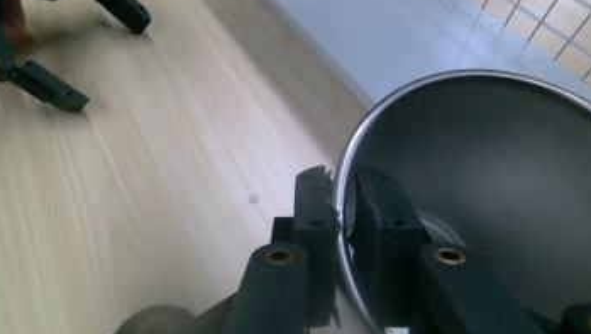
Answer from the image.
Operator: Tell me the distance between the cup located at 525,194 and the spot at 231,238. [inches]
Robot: Around 6.0in.
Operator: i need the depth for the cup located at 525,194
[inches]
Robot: I'd estimate 6.0in.
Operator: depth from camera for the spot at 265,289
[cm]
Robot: Roughly 6.2cm.
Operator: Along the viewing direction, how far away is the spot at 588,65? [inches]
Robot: Its depth is about 11.5in.
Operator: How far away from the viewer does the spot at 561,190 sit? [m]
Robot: About 0.137m from the camera.
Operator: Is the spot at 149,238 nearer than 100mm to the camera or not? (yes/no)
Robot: no
